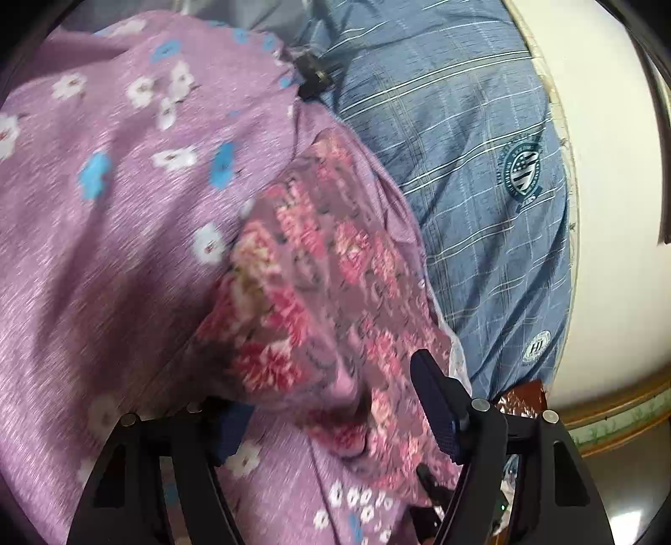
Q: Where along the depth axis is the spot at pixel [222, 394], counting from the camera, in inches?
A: 3.2 inches
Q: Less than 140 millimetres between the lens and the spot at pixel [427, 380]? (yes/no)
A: yes
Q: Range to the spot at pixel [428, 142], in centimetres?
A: 33.0 centimetres
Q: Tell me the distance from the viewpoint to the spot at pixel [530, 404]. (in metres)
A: 0.612 metres
